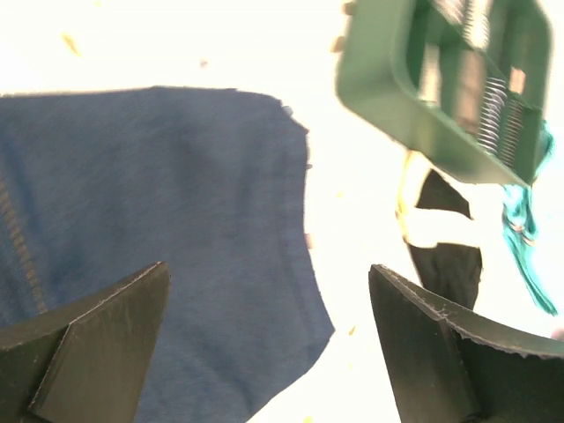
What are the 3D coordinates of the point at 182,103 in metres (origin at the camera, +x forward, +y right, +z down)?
(0.239, -0.073, -0.077)

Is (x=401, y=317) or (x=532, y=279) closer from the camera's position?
(x=401, y=317)

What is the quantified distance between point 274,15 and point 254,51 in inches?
1.66

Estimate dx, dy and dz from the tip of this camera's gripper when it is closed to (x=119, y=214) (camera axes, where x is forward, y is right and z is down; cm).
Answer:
(7.1, -10.0, -2.4)

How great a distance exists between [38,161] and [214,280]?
140 millimetres

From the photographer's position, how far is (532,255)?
576 millimetres

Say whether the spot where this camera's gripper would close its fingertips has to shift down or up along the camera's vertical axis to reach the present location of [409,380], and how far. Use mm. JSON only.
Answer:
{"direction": "down", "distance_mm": 25}

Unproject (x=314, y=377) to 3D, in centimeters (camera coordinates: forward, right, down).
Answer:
(33.1, 2.6, 15.8)

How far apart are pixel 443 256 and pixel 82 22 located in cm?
43.9

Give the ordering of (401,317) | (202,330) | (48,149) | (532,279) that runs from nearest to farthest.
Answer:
(401,317)
(48,149)
(202,330)
(532,279)

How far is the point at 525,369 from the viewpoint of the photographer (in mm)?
54

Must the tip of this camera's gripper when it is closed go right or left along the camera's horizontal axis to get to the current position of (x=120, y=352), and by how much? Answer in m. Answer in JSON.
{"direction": "left", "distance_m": 0.043}

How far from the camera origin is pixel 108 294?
0.334 ft

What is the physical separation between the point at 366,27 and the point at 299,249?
214 millimetres

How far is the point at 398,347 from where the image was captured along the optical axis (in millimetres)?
112

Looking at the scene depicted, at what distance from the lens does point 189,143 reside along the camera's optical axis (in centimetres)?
24.4

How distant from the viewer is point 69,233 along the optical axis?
0.201m

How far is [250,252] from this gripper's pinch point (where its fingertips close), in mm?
142

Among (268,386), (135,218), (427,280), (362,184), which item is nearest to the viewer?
(135,218)

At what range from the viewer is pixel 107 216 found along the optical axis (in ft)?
0.702

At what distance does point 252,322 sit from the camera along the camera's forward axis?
0.952 ft

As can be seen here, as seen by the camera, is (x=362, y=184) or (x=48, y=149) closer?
(x=48, y=149)

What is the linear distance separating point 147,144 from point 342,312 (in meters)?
0.243

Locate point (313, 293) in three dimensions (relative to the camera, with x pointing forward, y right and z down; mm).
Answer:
(328, 24, 76)

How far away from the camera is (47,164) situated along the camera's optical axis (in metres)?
0.194

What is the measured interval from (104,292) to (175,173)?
147mm

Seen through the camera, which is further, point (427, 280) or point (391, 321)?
point (427, 280)
